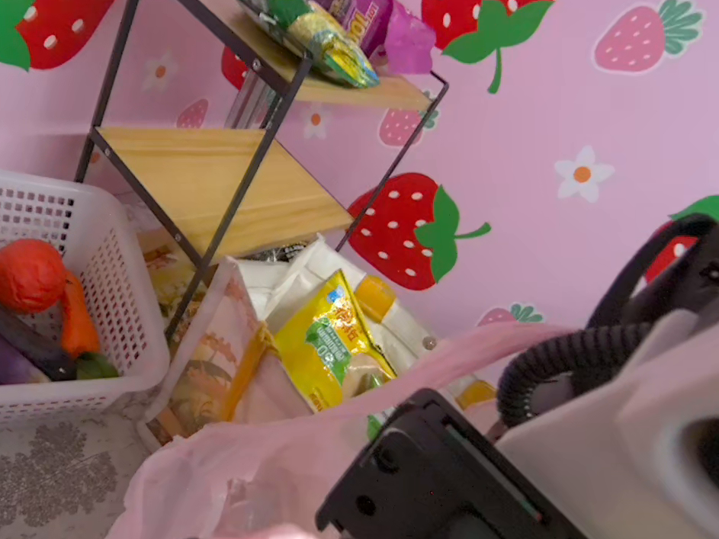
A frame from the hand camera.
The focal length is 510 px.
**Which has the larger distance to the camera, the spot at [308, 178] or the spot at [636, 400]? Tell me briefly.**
Probably the spot at [308, 178].

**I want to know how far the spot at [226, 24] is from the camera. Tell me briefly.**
41 cm or so.

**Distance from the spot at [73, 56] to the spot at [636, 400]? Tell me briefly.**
Straight line: 65 cm.

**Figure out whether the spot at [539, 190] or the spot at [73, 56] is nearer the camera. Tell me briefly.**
The nearer one is the spot at [73, 56].

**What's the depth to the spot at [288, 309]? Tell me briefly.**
I'd say 52 cm.

